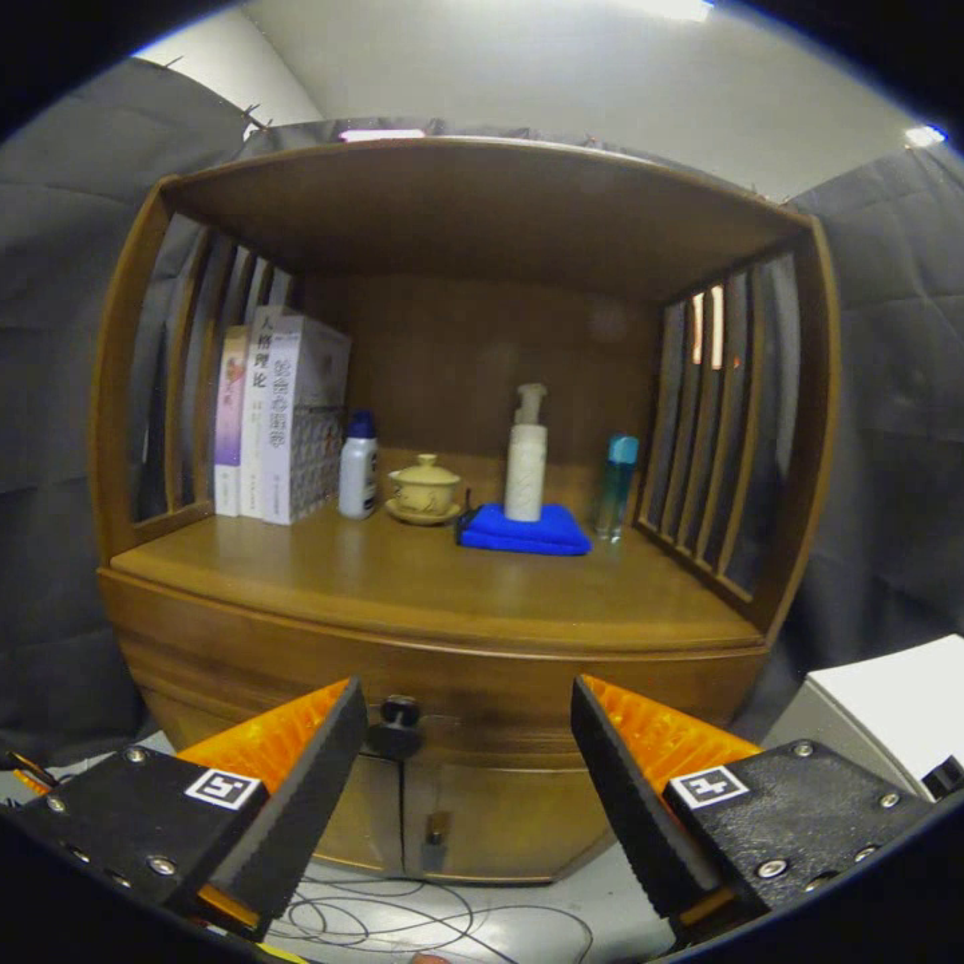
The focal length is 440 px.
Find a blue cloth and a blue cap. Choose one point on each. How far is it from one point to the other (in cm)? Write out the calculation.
Blue cloth: at (546, 537), depth ≈ 44.5 cm
Blue cap: at (624, 446), depth ≈ 48.8 cm
Gap in the image plane ≈ 15.5 cm
Depth gap = 48.8 - 44.5 = 4.3 cm
Distance = √(gap in the image plane² + depth gap²) = √(15.5² + 4.3²) = 16.1 cm
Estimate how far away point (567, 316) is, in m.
0.544
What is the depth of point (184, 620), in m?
0.266
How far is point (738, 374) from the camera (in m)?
0.348
